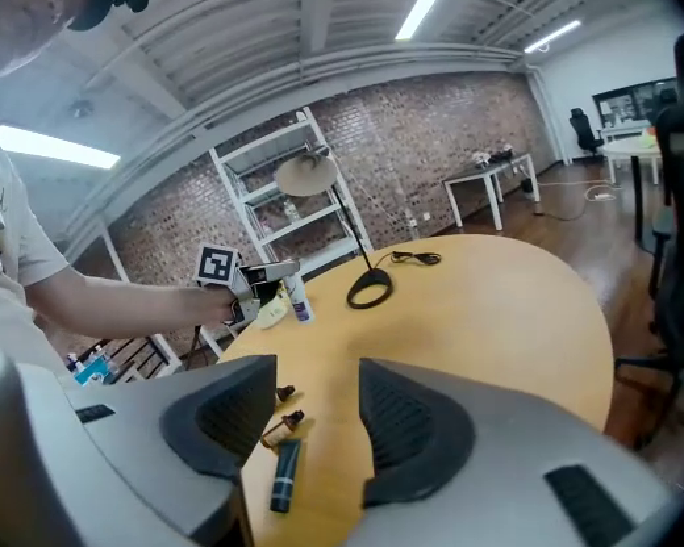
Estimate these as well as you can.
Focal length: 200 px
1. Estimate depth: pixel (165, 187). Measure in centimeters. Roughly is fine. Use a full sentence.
From where the picture was taken, pixel (165, 187) is about 188 cm away.
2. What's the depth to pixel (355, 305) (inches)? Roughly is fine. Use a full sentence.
The camera sees pixel (355, 305) at a depth of 22 in.
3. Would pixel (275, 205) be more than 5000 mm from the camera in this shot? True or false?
false
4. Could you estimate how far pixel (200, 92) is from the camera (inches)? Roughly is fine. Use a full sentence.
The z-distance from the camera to pixel (200, 92) is 55 in.
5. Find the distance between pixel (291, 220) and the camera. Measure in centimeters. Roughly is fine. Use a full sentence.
From the lens, pixel (291, 220) is about 187 cm away.
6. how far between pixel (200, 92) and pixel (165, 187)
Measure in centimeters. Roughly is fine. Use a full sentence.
A straight line from pixel (200, 92) to pixel (165, 187) would be 130 cm long.
